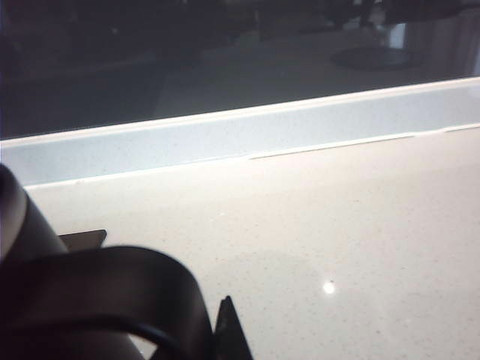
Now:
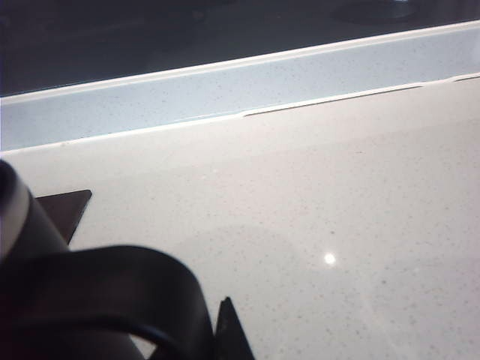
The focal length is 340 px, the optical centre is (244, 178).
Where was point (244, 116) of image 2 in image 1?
[250, 159]
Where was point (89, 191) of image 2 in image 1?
[104, 231]
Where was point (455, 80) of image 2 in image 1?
[446, 131]
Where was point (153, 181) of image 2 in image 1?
[164, 222]
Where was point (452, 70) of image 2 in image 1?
[443, 122]
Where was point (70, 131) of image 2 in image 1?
[86, 169]
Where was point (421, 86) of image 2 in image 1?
[413, 136]
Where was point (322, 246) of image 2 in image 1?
[321, 292]
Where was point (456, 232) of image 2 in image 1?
[444, 283]
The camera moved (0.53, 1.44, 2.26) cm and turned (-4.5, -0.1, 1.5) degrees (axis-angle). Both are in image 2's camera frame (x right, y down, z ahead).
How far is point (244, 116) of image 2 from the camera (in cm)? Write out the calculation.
Same point in image 1: (250, 159)
Lens distortion: small
Corrected for the turn = (250, 159) rotated by (4.5, 0.1, -1.5) degrees = (250, 132)
Shift in y = 132 - 116 = 16 px
Pixels from centre = 132 - 178 = -46 px
Depth = (focal length · move down - pixels from centre · move ahead) / shift = (340 · 1.44 - (-46) · 2.26) / 16 = (489.6 - (-103.96)) / 16 = 593.56 / 16 = 37.1 cm
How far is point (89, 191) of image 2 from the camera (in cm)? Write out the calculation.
Same point in image 1: (104, 231)
Lens distortion: small
Corrected for the turn = (104, 231) rotated by (4.5, 0.1, -1.5) degrees = (107, 207)
Shift in x = 107 - 89 = 18 px
Pixels from centre = 107 - 244 = -137 px
Depth = (focal length · move right - pixels from centre · move ahead) / shift = (340 · 0.53 - (-137) · 2.26) / 18 = (180.2 - (-309.62)) / 18 = 489.82 / 18 = 27.2 cm
